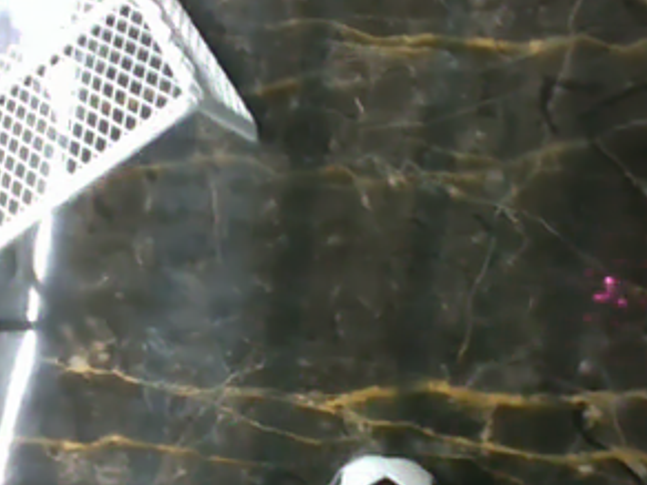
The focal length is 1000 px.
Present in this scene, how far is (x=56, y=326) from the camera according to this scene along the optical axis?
317 millimetres

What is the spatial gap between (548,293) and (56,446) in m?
0.159

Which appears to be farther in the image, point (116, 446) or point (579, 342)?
point (116, 446)

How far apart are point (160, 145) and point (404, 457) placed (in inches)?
4.78

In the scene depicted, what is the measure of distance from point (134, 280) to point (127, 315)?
0.45 inches

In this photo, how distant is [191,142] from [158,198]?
20 mm

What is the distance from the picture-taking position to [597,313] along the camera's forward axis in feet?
0.938

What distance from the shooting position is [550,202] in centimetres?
29.0

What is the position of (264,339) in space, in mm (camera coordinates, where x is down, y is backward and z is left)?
(30, -304, 18)

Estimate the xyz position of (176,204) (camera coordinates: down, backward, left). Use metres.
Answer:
(-0.012, -0.311, 0.046)

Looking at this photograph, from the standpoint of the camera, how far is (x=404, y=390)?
11.61 inches

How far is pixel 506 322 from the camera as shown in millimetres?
290

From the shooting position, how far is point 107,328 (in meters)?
0.313

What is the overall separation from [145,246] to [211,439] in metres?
0.063

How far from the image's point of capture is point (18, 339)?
319mm

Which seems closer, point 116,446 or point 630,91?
point 630,91

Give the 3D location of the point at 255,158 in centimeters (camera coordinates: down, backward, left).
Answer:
(-2.6, -30.7, 2.1)

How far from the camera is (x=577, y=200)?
288mm

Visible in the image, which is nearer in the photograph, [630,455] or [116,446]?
[630,455]

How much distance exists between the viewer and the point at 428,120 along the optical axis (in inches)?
11.72

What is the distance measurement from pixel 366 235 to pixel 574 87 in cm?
7.2
